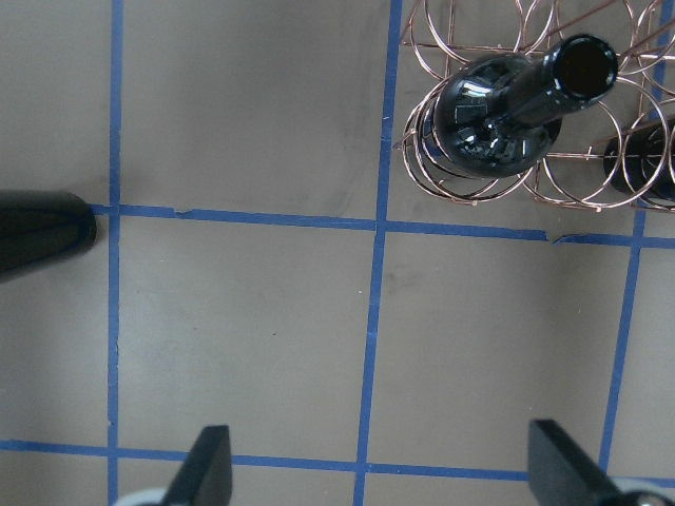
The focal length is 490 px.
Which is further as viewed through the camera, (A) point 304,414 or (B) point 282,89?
(A) point 304,414

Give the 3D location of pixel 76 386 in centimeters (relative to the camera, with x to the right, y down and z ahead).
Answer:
(-26.0, 13.3, 47.2)

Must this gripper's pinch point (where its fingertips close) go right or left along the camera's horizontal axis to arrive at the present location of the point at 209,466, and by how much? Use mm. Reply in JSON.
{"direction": "left", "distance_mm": 44}

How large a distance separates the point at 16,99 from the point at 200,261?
0.219 m

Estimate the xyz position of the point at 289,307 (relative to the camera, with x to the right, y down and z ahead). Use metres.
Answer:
(-0.051, 0.054, 0.461)

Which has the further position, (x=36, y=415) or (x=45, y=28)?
(x=36, y=415)

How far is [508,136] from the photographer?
0.852 feet

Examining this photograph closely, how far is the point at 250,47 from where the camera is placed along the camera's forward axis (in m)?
0.429

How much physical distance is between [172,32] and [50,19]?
109mm

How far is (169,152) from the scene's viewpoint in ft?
1.450

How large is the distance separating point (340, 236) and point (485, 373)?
0.193 meters

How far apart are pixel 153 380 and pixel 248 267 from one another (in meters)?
0.146

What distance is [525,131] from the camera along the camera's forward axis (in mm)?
251

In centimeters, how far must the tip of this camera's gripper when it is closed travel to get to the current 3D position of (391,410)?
33.1

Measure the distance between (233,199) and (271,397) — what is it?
194mm

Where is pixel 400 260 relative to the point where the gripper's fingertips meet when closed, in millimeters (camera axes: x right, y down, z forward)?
(42, -50, 295)

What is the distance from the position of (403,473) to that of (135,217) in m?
0.357

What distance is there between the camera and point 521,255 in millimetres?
454

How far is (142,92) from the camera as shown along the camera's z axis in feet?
1.427

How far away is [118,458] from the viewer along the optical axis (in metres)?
0.481

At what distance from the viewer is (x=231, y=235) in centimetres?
45.2

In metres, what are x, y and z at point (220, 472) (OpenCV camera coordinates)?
(-0.034, 0.061, 0.133)

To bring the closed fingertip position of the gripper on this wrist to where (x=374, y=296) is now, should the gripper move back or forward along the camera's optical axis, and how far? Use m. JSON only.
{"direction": "forward", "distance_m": 0.300}

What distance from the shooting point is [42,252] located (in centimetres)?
37.5

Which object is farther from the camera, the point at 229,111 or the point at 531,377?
the point at 531,377
